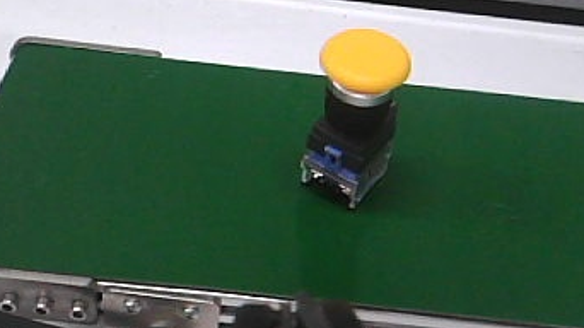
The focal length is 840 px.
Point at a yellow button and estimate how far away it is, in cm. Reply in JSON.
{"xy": [366, 62], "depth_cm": 33.5}
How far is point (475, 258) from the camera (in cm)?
36.8
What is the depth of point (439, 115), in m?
0.432
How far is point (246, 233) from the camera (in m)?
0.367
